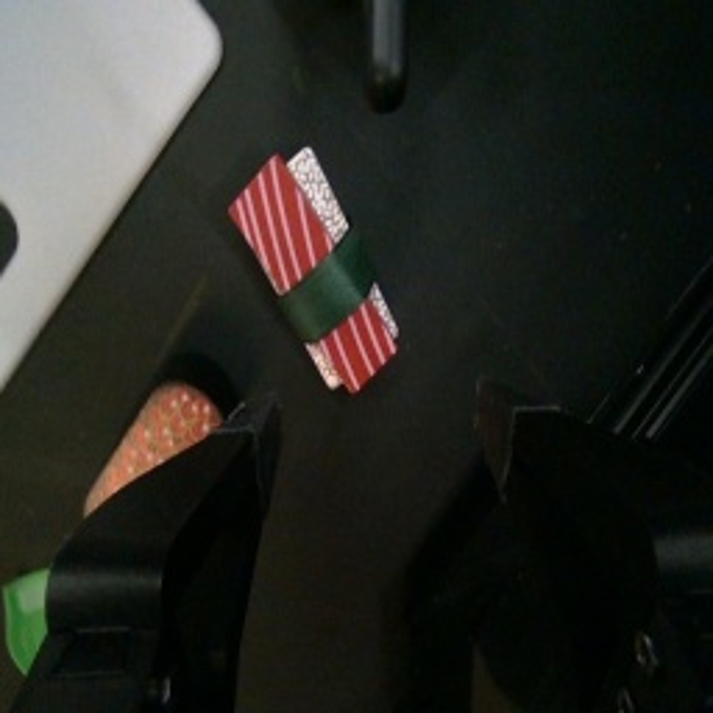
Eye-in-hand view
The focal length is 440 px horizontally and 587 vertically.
Input: Camera distance of the white cutting board at [84, 126]?
Output: 0.175 meters
Input: Give an estimate of the distance between the white cutting board at [84, 126] and the spot at pixel [257, 243].
Output: 0.082 meters
Input: Find the distance between the salmon sushi at [316, 268] and the camera.
Output: 0.168 meters
Input: How far from the spot at pixel [661, 199] is the salmon sushi at [316, 268]?
Output: 0.186 meters
